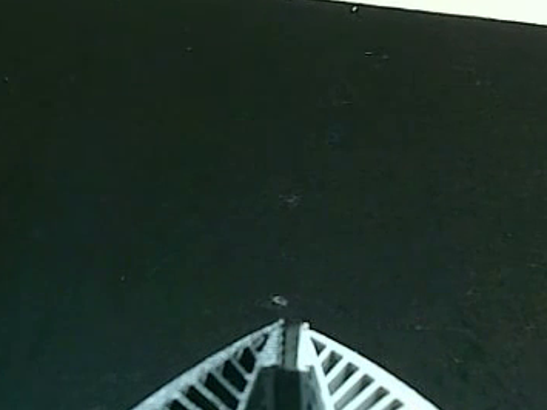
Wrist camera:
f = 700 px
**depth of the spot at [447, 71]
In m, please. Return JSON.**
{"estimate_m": 0.351}

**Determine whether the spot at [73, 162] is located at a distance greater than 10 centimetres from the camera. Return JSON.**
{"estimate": true}

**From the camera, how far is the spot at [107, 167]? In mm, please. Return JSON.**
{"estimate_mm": 310}

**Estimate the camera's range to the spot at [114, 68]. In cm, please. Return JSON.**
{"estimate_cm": 34.2}

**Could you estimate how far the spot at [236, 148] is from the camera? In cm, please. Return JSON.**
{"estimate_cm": 31.8}

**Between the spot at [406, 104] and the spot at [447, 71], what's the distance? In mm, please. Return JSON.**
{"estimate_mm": 33}

